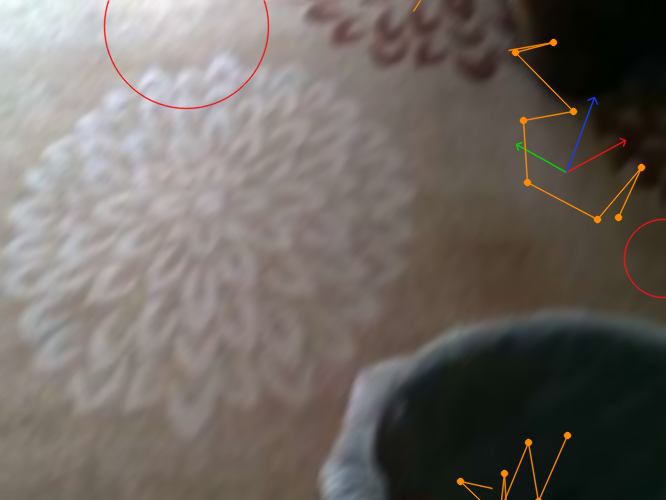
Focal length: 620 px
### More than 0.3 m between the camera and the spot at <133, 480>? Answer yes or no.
Yes

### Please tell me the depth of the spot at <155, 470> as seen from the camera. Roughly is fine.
Approx. 0.54 m

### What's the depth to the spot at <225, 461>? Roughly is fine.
Approx. 0.55 m

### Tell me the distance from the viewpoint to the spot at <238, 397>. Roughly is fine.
Approx. 0.59 m

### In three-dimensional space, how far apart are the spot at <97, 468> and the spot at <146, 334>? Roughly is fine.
Approx. 0.12 m

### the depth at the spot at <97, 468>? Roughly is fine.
Approx. 0.54 m

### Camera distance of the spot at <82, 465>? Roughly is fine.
Approx. 0.54 m

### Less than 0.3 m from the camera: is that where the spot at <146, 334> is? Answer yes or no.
No

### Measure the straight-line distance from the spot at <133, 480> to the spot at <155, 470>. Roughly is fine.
Approx. 0.02 m

